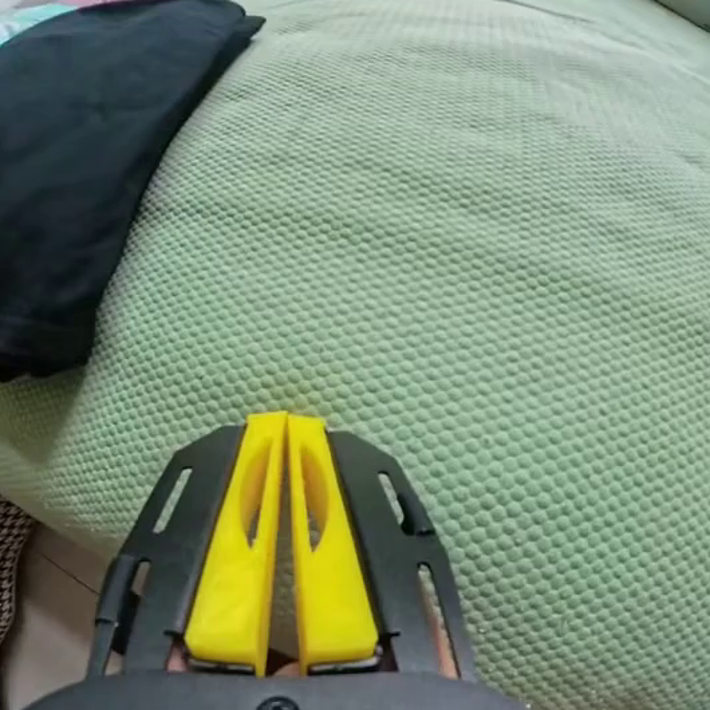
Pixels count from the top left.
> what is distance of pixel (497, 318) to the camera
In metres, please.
That's 0.154 metres.
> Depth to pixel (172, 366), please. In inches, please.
Estimated at 6.1 inches.
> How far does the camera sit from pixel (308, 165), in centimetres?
Estimated at 19.9 centimetres.
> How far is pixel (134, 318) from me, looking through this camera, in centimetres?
The camera is 16.8 centimetres from pixel (134, 318).
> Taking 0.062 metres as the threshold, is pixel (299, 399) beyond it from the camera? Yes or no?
yes
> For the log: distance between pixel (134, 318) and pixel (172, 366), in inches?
They're about 1.6 inches apart.
